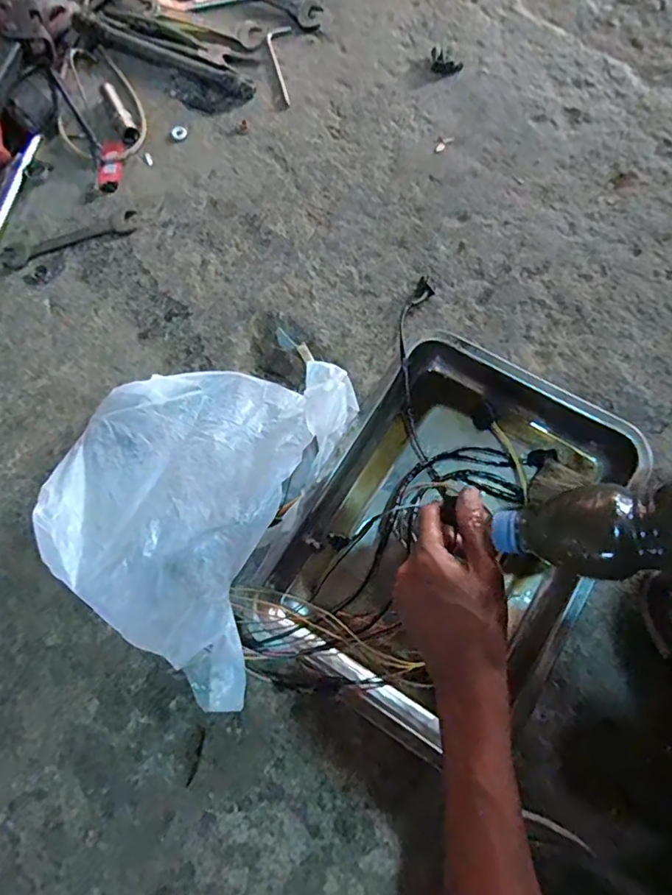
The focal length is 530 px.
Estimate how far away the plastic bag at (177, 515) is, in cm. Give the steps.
Edges: (334, 364), (201, 708)
Real span parallel to the image plane ≈ 34.4 cm
Span in the image = √((334 − 201)² + (708 − 364)²) = 369 px
Distance = focal length × real span ÷ span in the image = 530 × 34.4 ÷ 369 = 49.4 cm
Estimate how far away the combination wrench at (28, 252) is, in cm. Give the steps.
Edges: (0, 261), (135, 219)
Real span parallel to the image plane ≈ 16.7 cm
Span in the image = √((135 − 0)² + (261 − 219)²) = 141 px
Distance = focal length × real span ÷ span in the image = 530 × 16.7 ÷ 141 = 62.8 cm
